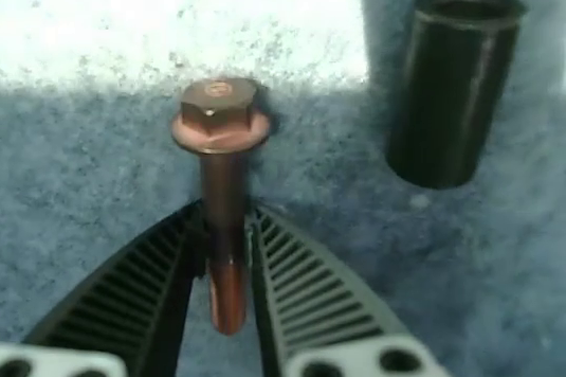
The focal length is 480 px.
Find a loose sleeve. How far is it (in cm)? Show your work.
Pixel: (452, 87)
Opposite edges: (403, 74), (500, 99)
Span in the image = √((500 − 403)² + (99 − 74)²) = 100 px
Physical span ≈ 1.7 cm
Distance = focal length × physical span / span in the image = 480 × 1.7 / 100 = 8.2 cm
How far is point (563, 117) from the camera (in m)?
0.10
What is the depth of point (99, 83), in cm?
10.6
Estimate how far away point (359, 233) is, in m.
0.12
